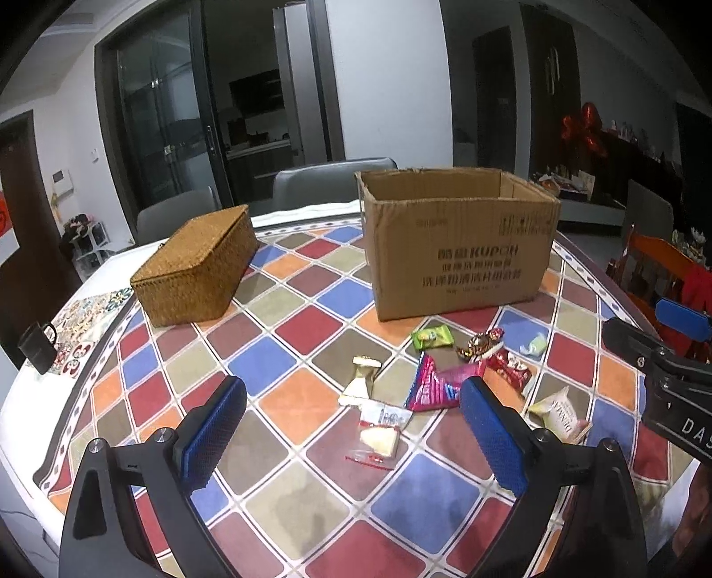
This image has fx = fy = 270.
How far does the spot at (337, 165) lie from the point of view of this shot? [centimeters]
71.3
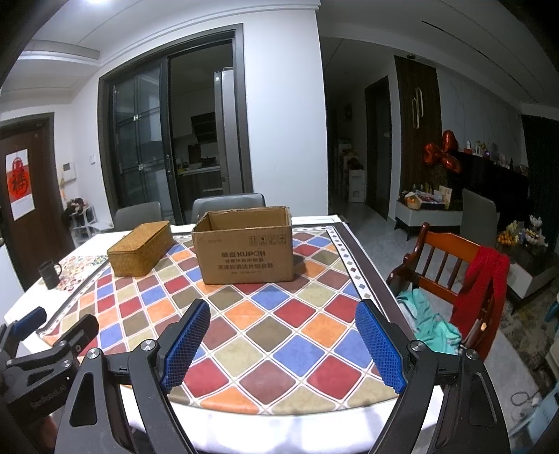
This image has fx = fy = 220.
How far does the spot at (144, 107) lie from the point of view of this shot? [centimeters]
139.2
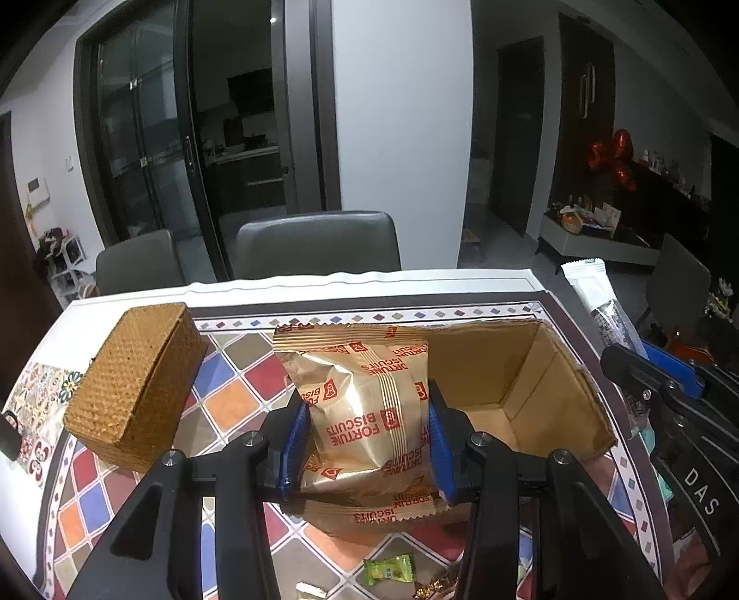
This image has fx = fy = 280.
How far does the spot at (209, 519) lie from the point of view of this shot? [centimeters]
21.9
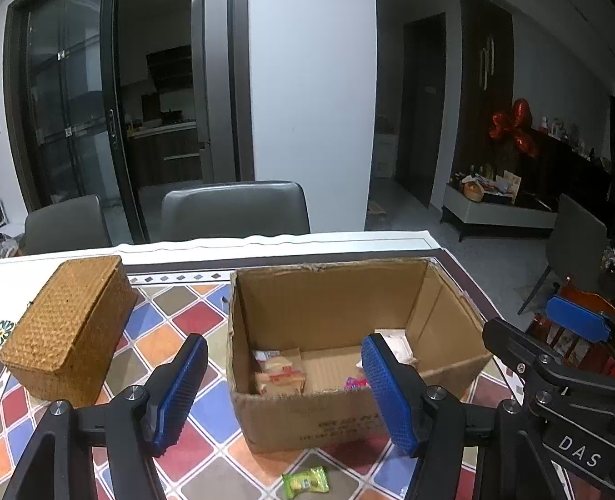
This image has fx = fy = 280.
How far does the spot at (142, 185) lie from the point of view of this shot? [centimeters]
301.7
